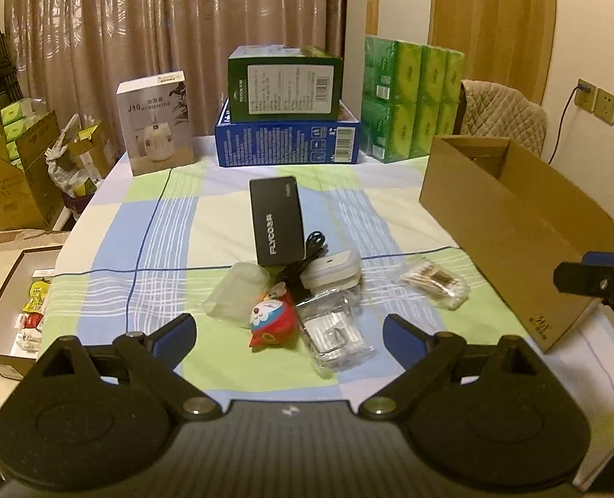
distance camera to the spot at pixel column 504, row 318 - 33.5 centimeters
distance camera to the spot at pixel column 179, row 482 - 3.7 centimeters
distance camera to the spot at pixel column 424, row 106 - 58.4 centimeters
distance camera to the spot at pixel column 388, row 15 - 76.6 centimeters
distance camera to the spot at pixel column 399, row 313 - 34.5 centimeters
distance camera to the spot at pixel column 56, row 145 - 80.5 centimeters
